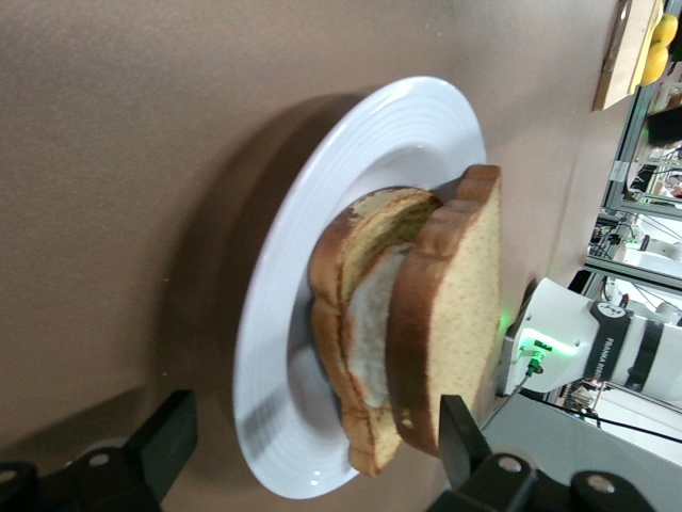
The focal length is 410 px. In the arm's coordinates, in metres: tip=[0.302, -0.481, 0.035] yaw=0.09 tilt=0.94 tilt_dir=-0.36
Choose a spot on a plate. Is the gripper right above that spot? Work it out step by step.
Plate: at (321, 213)
Going straight down, the gripper lands at: (289, 398)
Error right in the picture ≈ 0.021 m
Error up in the picture ≈ 0.076 m
Picture right, in the arm's axes = (cos(yaw), sin(yaw)) = (cos(0.09), sin(0.09)) = (0.996, 0.090)
Picture up, in the arm's axes = (-sin(yaw), cos(yaw)) = (-0.090, 0.996)
Move = error right × picture right + error up × picture up = 0.021 × (0.996, 0.090) + 0.076 × (-0.090, 0.996) = (0.014, 0.078) m
Target = tip + move = (0.302, -0.481) + (0.014, 0.078) = (0.316, -0.403) m
Length of the move = √(0.014² + 0.078²) = 0.079 m
Lined up (within 0.02 m)? 0.079 ≥ 0.02, so no
